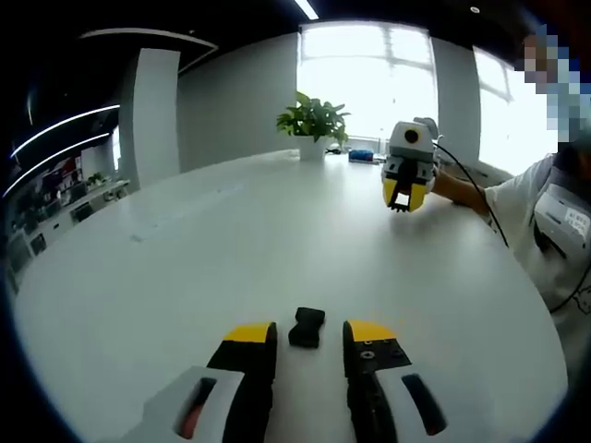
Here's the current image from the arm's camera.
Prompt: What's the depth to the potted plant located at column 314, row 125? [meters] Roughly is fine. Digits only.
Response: 0.87

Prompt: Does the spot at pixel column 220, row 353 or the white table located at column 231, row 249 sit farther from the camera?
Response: white table located at column 231, row 249

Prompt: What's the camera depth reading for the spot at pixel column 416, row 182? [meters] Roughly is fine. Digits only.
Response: 0.25

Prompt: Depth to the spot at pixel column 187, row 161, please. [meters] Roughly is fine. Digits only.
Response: 3.05

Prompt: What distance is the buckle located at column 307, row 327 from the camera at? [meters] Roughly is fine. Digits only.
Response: 0.12

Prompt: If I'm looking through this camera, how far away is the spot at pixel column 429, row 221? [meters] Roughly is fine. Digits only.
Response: 0.30

